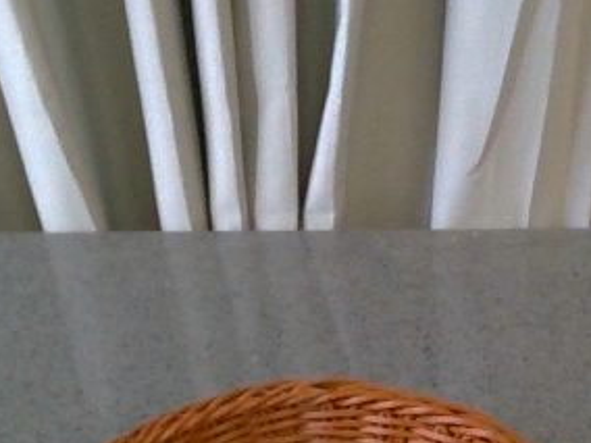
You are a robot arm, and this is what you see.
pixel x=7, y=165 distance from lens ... 69.9 centimeters
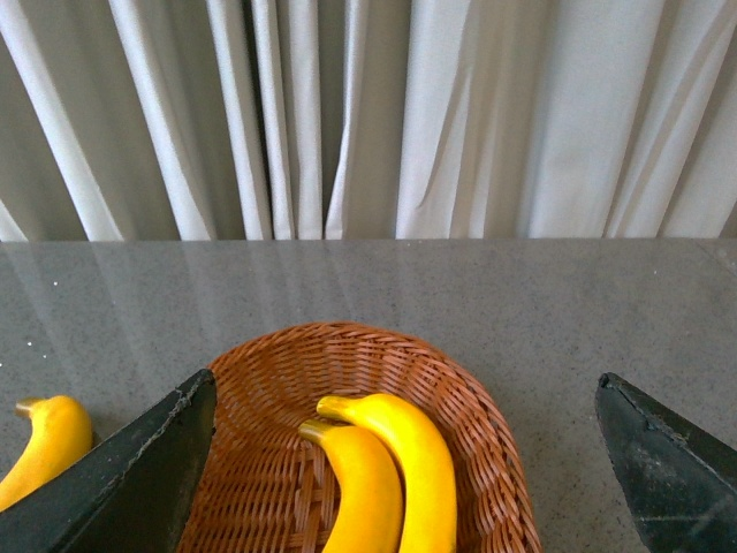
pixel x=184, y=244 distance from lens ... 63.9 centimeters
